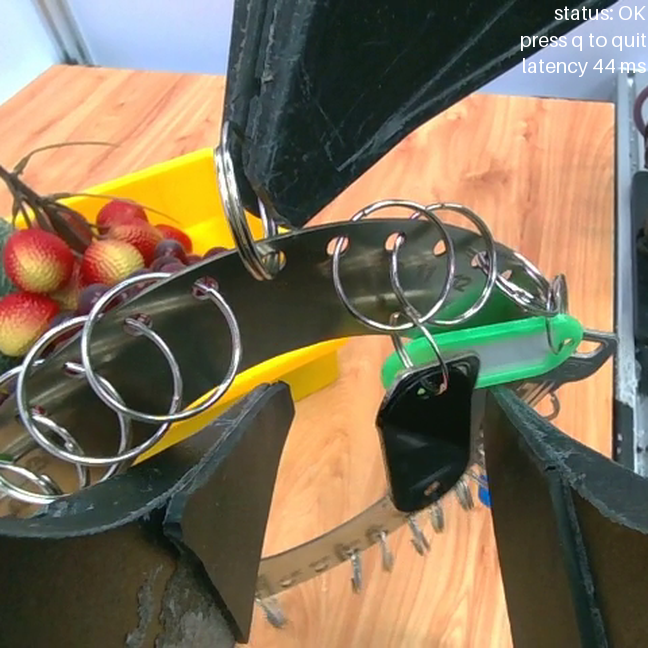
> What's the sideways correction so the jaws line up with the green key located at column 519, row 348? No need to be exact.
Right: 31 mm.
